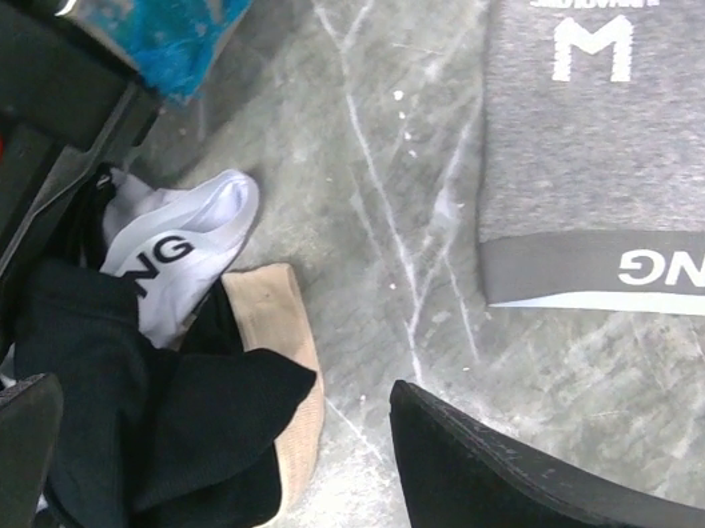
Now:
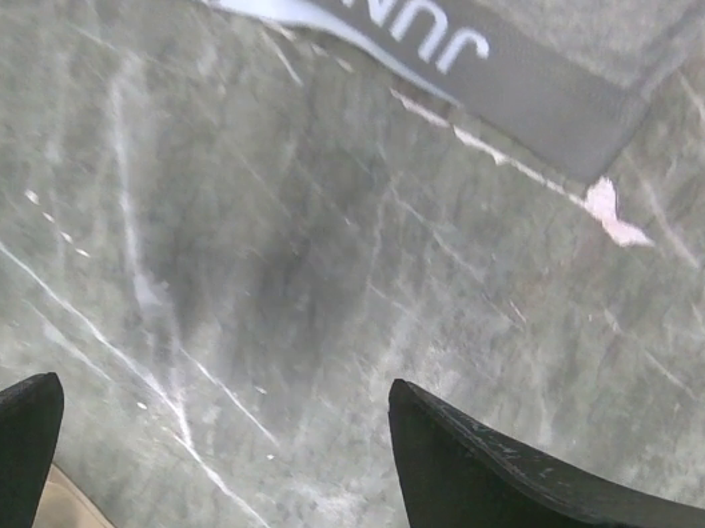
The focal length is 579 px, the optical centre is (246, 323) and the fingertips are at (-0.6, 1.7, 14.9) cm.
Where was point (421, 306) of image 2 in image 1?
[640, 310]
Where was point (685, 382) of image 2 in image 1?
out of view
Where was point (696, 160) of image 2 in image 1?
out of view
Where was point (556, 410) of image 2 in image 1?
[699, 434]
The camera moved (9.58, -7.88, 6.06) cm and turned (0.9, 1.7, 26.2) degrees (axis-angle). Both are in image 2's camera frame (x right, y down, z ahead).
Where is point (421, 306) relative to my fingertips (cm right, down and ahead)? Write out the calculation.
Match in image 1: (640, 310)
Lens distortion: small
With the camera's turn undone = (640, 310) rotated by (-0.9, -1.7, -26.2) degrees = (572, 154)
Shift in y = 154 - 306 = -152 px
Pixels from centre = 154 - 323 = -169 px
Depth = (focal length * move down - pixels from centre * move ahead) / shift = (579 * (-7.88) - (-169) * 6.06) / (-152) = (-4562.52 - (-1024.14)) / (-152) = -3538.38 / (-152) = 23.3 cm
Right of the camera = (x - centre x) * depth / focal length = (421 - 246) * 23.3 / 579 = 7.0 cm
Down from the camera = (y - centre y) * depth / focal length = (306 - 323) * 23.3 / 579 = -0.7 cm
From the fingertips = (right, down, depth) - fingertips = (7.0, -0.7, 23.3) - (-0.6, 1.7, 14.9) = (7.6, -2.4, 8.4) cm
Between the fingers? no
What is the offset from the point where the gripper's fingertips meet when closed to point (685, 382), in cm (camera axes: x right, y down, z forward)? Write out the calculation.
Match in image 1: out of view, so can't triangulate
Depth by eye ~ 22.8 cm
Right of the camera ~ 17.5 cm
Down from the camera ~ 2.3 cm
From the fingertips = (right, down, depth) - fingertips = (17.5, 2.3, 22.8) - (-0.6, 1.7, 14.9) = (18.1, 0.6, 7.9) cm
Between the fingers? no
